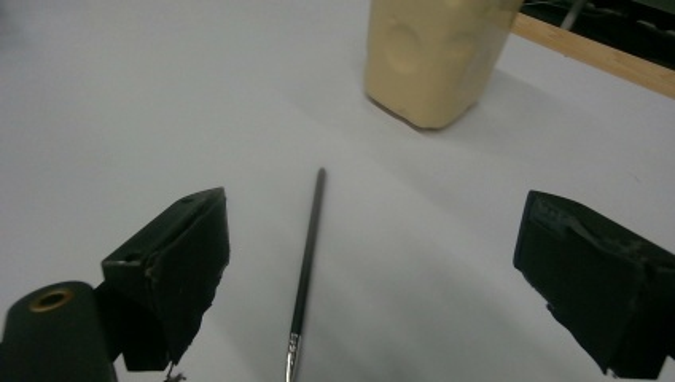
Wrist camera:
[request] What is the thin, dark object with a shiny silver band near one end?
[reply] It looks like a slim paintbrush.
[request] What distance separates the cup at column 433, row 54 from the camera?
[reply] Estimated at 0.220 m.
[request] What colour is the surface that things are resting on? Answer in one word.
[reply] White
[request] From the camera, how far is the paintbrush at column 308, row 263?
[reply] It's about 0.205 m away.
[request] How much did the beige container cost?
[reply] I can't tell what the beige container cost from the photo.
